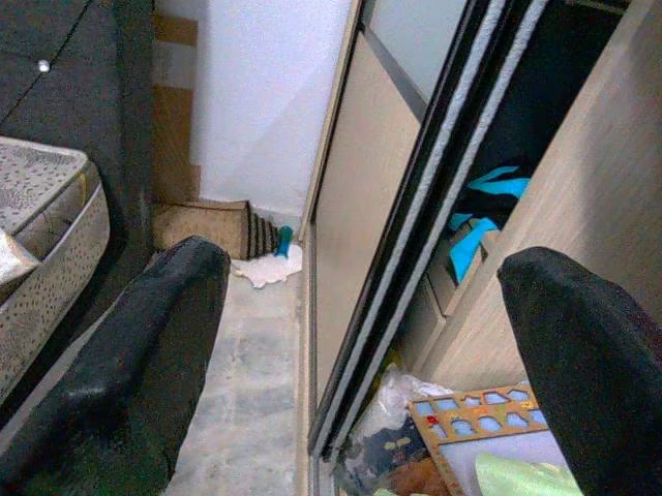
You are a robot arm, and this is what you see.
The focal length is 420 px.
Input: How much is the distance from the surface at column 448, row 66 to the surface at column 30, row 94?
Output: roughly 83.4 cm
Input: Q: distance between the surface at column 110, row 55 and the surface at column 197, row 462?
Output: Estimated: 80.8 cm.
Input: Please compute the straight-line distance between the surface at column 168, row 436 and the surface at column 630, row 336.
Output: About 7.5 cm, straight-line.
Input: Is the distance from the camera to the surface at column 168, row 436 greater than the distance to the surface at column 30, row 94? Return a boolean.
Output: False
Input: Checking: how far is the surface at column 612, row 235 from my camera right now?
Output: Somewhere near 52.1 cm.
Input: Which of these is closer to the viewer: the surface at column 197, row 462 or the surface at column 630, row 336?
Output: I'd say the surface at column 630, row 336.
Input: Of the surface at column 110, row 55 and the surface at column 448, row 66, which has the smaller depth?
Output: Should be the surface at column 448, row 66.
